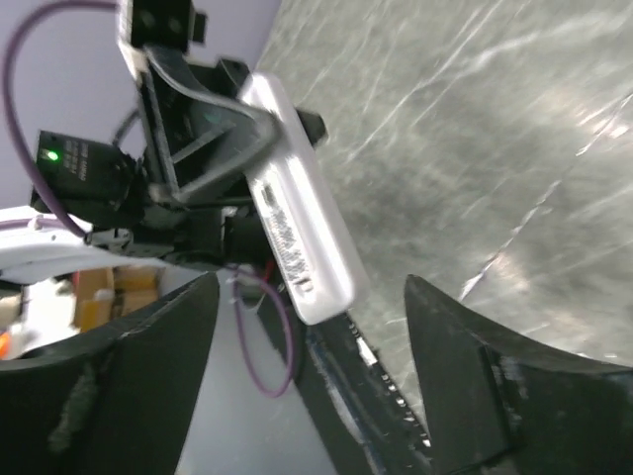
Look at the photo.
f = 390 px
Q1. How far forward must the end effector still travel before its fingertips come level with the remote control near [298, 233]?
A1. Approximately 1.6 in

